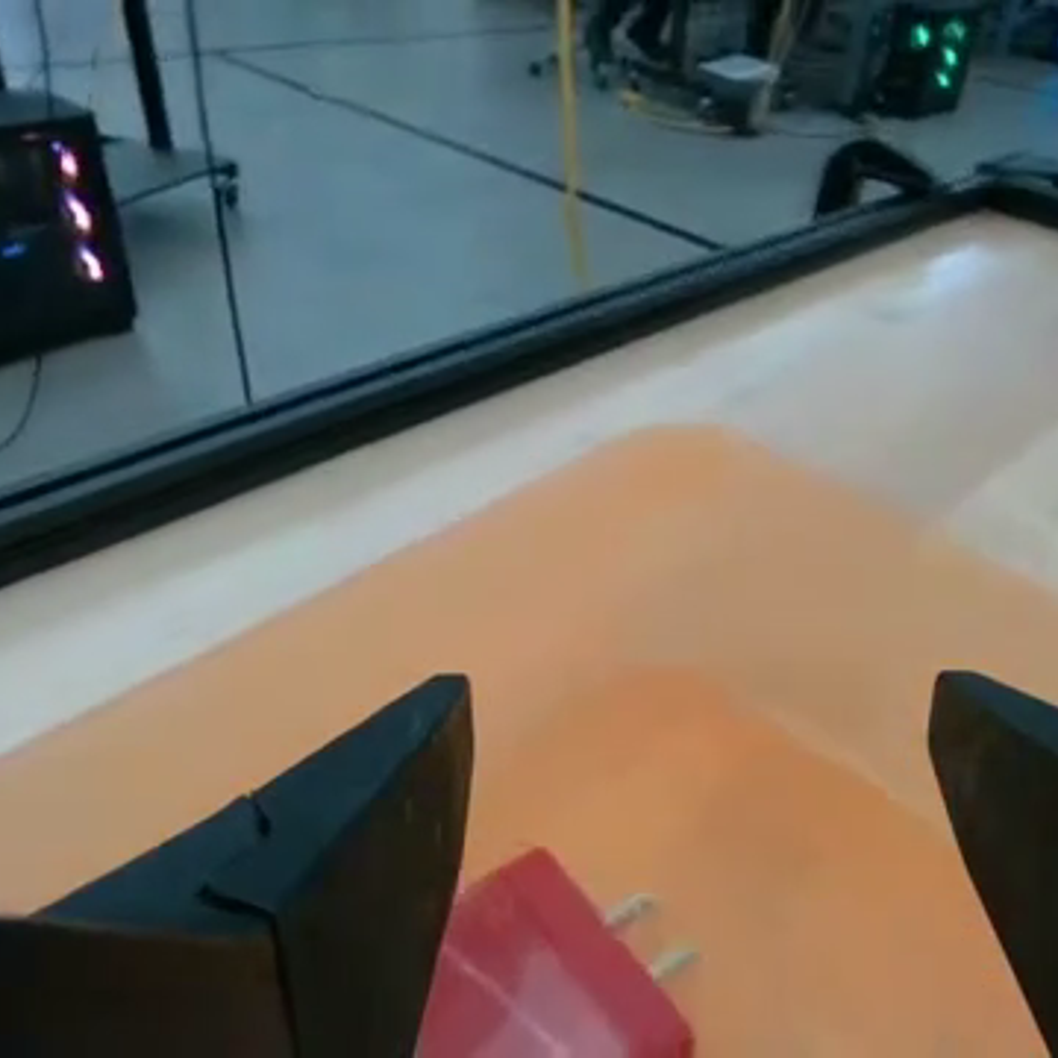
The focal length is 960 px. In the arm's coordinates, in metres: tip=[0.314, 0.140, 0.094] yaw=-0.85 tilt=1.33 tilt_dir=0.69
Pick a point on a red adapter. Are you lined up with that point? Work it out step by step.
Red adapter: pixel (545, 962)
Where the gripper would land if it went straight down: (628, 1030)
Offset right in the image ~ -0.013 m
Offset up in the image ~ 0.010 m
Image right, in the arm's axes = (cos(yaw), sin(yaw)) = (cos(-0.85), sin(-0.85)) = (0.660, -0.751)
Image up, in the arm's axes = (-sin(yaw), cos(yaw)) = (0.751, 0.660)
Move = offset right * image right + offset up * image up = -0.013 * (0.660, -0.751) + 0.010 * (0.751, 0.660) = (-0.001, 0.016) m
Goal = tip + move = (0.314, 0.140) + (-0.001, 0.016) = (0.313, 0.156) m
Distance to move = sqrt((-0.001)**2 + 0.016**2) = 0.016 m
Lined up (within 0.02 m)? 0.016 < 0.02, so yes
